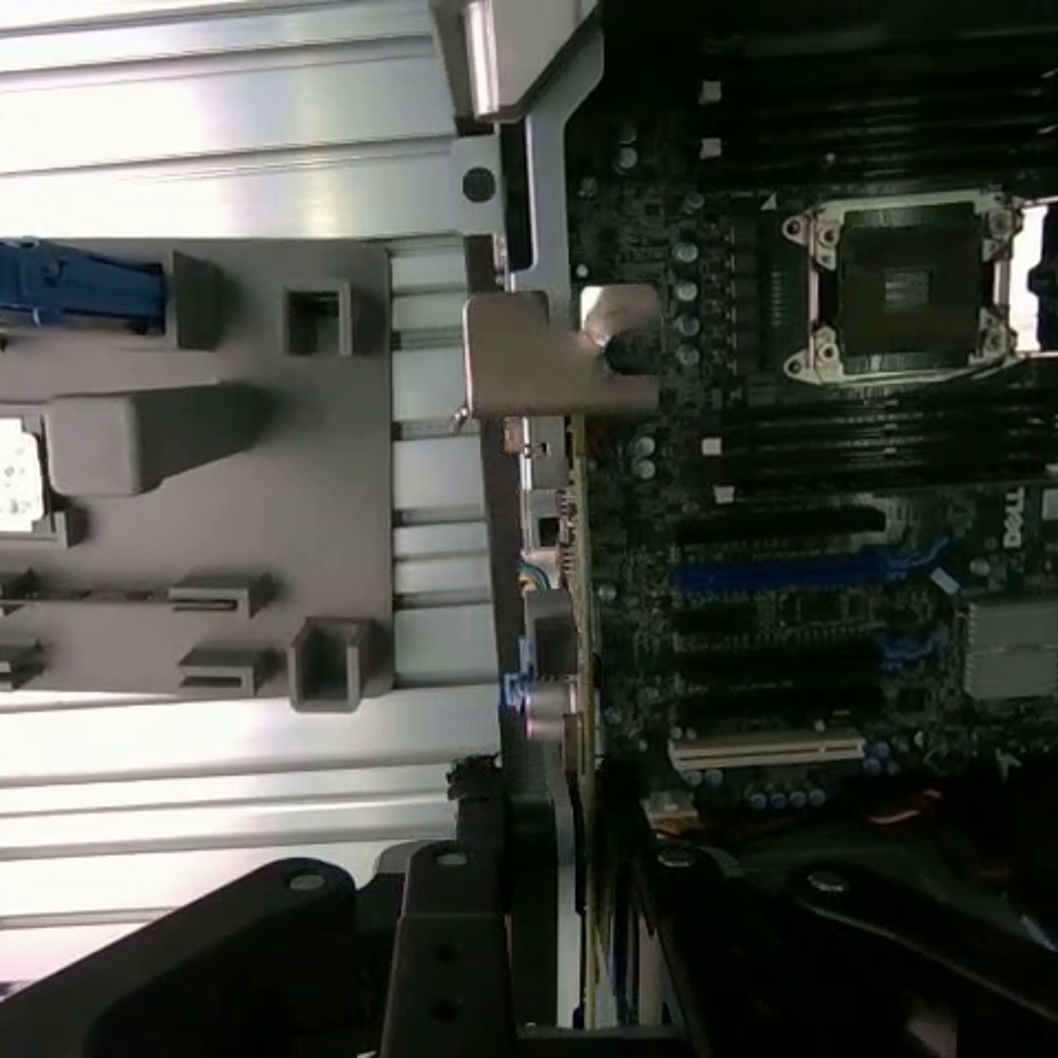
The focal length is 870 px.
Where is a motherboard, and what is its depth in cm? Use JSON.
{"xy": [898, 534], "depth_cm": 37.9}
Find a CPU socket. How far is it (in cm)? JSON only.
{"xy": [911, 270], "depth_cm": 35.4}
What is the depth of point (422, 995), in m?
0.077
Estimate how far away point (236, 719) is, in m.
0.422
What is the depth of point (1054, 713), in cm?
39.7
